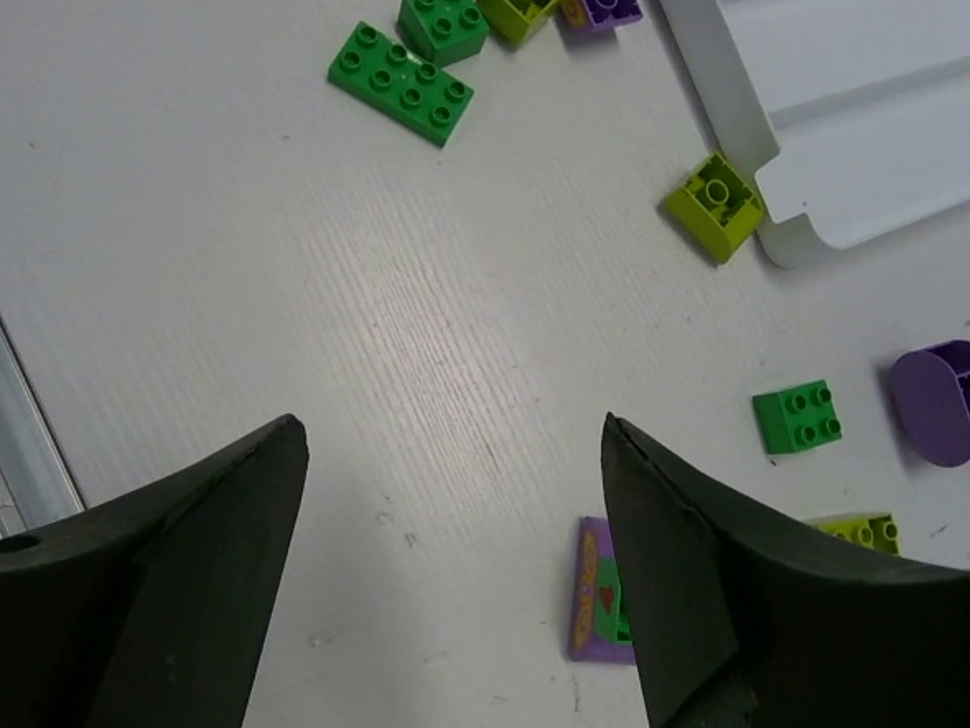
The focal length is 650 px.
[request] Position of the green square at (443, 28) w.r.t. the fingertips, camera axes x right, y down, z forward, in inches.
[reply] (-0.4, -6.9, 6.2)
